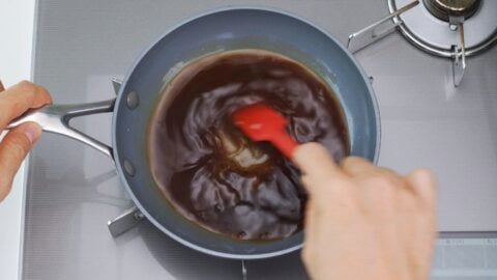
Q1. Is the gray saucepan near column 191, row 49 small enough across to fit a 5.8 inches opening?
A1. no

Q2. Grasp planning: width of the metal pan handle near column 62, row 120, in inches?
A2. Something like 1.0 inches.

